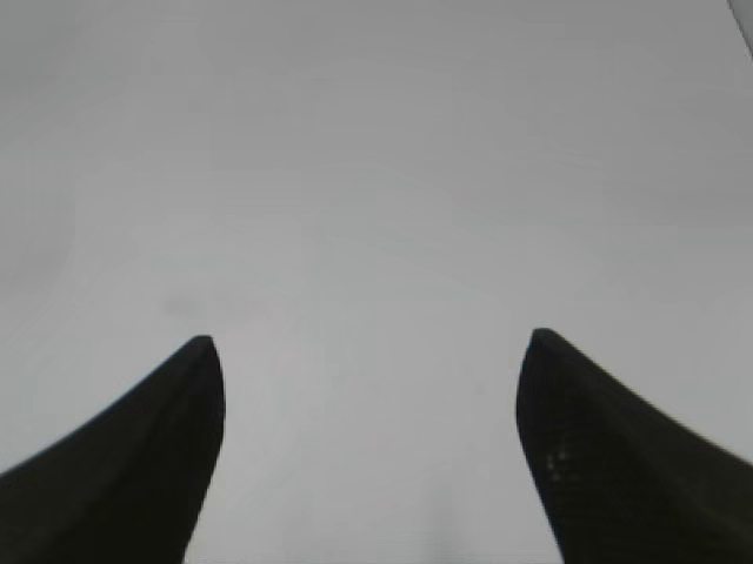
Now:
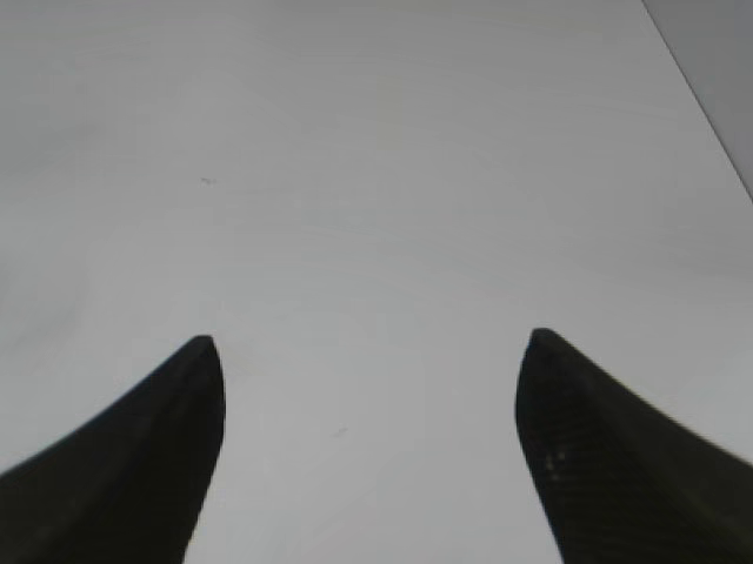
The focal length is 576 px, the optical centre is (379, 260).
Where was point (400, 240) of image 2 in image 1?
[400, 164]
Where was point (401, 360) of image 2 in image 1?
[402, 295]
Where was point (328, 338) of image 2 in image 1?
[325, 273]
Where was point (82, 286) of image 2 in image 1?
[61, 216]
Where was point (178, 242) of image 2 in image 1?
[160, 168]
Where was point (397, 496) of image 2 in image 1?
[397, 435]
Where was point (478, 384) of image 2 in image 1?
[481, 321]
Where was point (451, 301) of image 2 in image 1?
[454, 232]
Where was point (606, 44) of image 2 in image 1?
out of view
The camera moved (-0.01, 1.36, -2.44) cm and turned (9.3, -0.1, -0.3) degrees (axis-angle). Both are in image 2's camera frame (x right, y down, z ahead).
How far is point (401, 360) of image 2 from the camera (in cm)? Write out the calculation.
In image 1: (402, 295)
Lens distortion: small
Without the rotation = (402, 295) rotated by (-9.3, 0.1, 0.3) degrees = (403, 391)
Shift in y = 391 − 360 = 31 px
Pixels from centre = 391 − 260 = 131 px
Depth = (focal length × move down − pixels from centre × move ahead) / shift = (576 × 1.36 − 131 × (-2.44)) / 31 = (783.36 − (-319.64)) / 31 = 1103 / 31 = 35.6 cm
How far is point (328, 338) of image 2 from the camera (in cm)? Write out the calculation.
In image 1: (325, 273)
Lens distortion: small
Without the rotation = (325, 273) rotated by (-9.3, 0.1, 0.3) degrees = (325, 367)
Shift in y = 367 − 338 = 29 px
Pixels from centre = 367 − 260 = 107 px
Depth = (focal length × move down − pixels from centre × move ahead) / shift = (576 × 1.36 − 107 × (-2.44)) / 29 = (783.36 − (-261.08)) / 29 = 1044.44 / 29 = 36.0 cm
